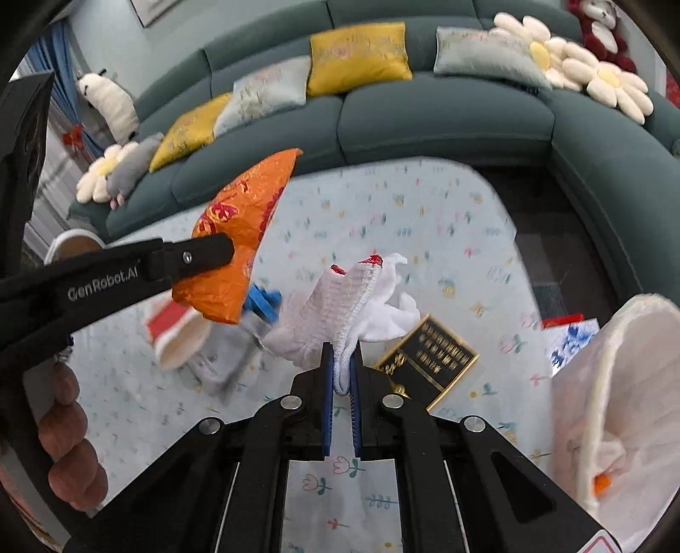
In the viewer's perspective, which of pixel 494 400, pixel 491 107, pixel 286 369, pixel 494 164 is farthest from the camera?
pixel 494 164

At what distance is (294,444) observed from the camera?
65mm

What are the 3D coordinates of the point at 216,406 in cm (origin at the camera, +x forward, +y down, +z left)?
(21.6, 11.7, 12.2)

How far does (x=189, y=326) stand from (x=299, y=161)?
0.647 metres

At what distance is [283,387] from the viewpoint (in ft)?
0.697

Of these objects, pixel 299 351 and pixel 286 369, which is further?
pixel 286 369

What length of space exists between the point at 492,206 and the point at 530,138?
0.590m

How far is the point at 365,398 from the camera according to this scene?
8.2 cm

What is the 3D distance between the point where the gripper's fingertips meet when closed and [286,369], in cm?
11.2

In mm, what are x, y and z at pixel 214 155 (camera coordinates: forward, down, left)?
(793, -476, 463)

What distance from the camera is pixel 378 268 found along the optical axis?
11.3 cm

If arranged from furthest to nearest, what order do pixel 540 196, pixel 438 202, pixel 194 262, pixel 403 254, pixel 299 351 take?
pixel 540 196 → pixel 438 202 → pixel 403 254 → pixel 299 351 → pixel 194 262

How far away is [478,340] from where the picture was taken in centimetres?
18.9

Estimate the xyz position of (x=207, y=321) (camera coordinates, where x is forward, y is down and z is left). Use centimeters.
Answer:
(26.0, 3.9, 14.7)

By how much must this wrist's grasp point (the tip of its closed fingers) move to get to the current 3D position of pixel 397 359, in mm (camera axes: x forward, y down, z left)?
(60, 19, -41)

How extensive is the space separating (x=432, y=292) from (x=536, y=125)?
0.746 metres

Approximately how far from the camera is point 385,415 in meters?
0.075

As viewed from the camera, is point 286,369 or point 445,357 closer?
point 445,357

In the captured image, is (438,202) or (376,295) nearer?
(376,295)

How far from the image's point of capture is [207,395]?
0.225 meters

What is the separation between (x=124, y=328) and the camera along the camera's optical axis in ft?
1.070

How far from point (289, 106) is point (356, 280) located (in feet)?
3.049

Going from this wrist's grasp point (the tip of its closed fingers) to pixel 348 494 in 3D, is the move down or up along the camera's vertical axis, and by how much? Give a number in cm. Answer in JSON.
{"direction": "down", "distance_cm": 11.7}

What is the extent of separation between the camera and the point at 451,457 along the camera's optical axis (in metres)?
0.062

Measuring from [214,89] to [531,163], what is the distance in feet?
4.890

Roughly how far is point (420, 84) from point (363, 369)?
90.1 cm

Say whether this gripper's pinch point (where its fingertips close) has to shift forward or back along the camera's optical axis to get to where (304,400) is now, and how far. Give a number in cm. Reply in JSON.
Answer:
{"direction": "back", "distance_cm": 5.0}
